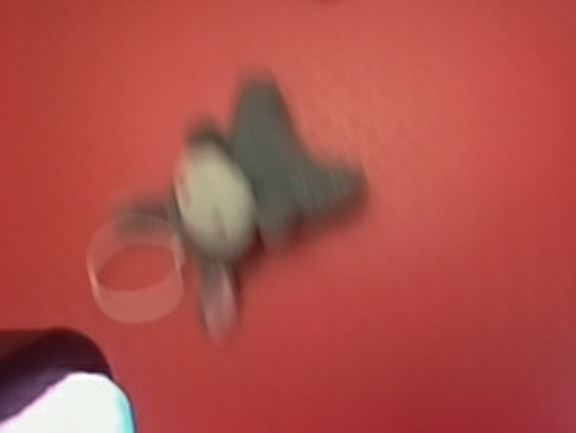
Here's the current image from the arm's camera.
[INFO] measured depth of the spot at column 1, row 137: 0.271m
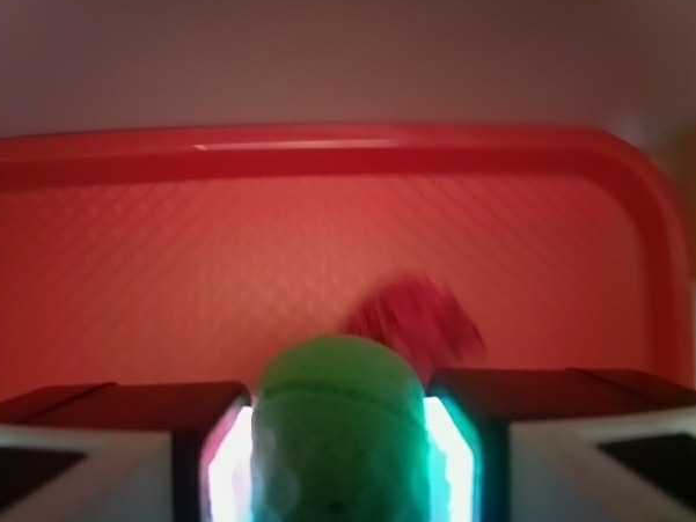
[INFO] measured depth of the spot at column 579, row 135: 0.195m
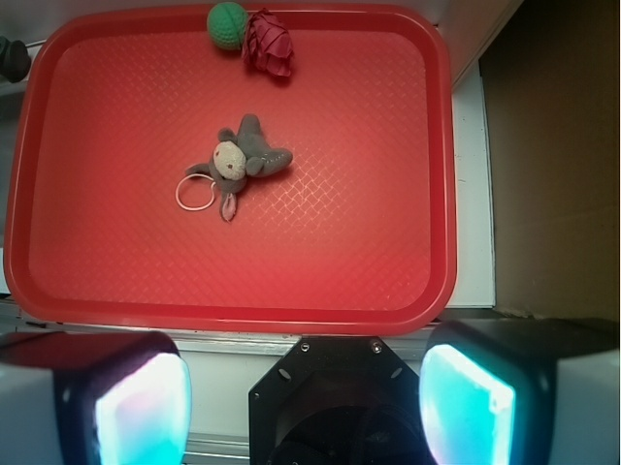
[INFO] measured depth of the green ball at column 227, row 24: 0.282m
